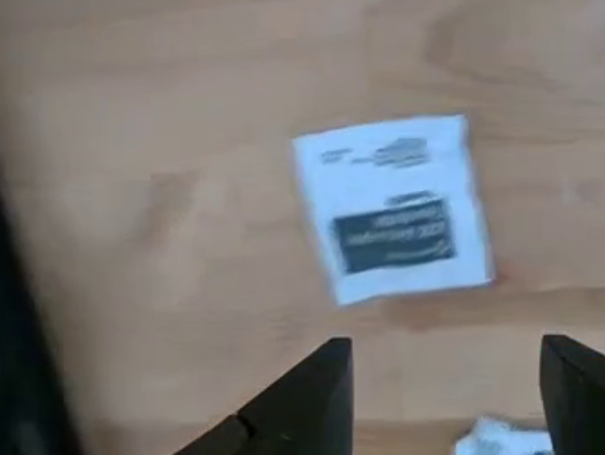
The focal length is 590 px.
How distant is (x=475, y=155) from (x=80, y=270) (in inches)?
5.48

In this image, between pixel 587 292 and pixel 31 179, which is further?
pixel 31 179

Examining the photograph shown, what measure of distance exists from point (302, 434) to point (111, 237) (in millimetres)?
153

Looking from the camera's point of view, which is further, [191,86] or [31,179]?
[31,179]

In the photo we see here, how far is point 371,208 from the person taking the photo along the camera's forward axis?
0.584 ft

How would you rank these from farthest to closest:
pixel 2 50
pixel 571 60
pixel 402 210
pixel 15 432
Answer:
pixel 15 432
pixel 2 50
pixel 402 210
pixel 571 60

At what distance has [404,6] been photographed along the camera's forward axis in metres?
0.16

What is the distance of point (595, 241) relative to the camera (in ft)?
0.54

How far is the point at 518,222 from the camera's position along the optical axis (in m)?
0.17

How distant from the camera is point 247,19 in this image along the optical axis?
0.567ft

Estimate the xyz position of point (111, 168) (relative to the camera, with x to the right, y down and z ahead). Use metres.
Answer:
(-0.060, -0.019, 0.199)

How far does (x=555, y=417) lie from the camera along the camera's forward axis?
91 millimetres

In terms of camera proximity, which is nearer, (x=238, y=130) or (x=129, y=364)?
(x=238, y=130)

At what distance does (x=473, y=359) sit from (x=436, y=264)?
3.6 centimetres

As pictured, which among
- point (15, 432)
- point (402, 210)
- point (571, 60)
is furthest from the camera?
point (15, 432)

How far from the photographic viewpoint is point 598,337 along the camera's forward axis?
173 mm

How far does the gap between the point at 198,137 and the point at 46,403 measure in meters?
0.12

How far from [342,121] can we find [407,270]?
5.0 centimetres

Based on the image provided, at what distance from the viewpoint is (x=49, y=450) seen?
8.87 inches

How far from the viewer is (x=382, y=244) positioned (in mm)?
181

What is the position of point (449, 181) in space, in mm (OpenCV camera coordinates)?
(43, -14, 169)

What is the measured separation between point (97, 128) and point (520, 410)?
6.48 inches

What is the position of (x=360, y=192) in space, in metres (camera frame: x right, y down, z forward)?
(0.018, -0.011, 0.178)
